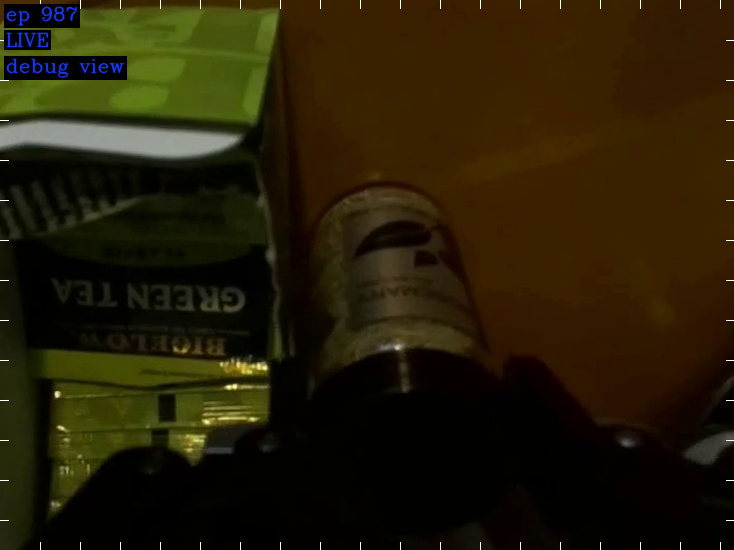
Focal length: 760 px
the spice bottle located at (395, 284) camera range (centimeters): 17.7
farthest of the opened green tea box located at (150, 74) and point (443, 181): point (443, 181)
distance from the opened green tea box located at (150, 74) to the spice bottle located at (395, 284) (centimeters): 7.3
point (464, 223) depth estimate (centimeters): 22.8
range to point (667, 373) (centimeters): 26.4
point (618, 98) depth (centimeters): 21.0
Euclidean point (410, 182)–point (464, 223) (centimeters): 2.1
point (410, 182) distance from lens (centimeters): 22.0
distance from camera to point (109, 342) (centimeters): 19.3
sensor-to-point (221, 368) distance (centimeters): 19.6
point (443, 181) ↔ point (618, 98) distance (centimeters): 4.9
